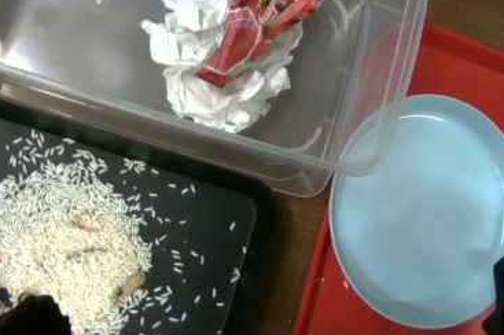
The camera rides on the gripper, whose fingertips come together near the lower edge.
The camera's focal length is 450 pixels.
Up or down relative to the camera picture to get the arm pointing at the red wrapper at <278, 0>? Up.
How far to the side of the end effector does the plate at <431, 216> lie in millimetres? 129 millimeters to the right.
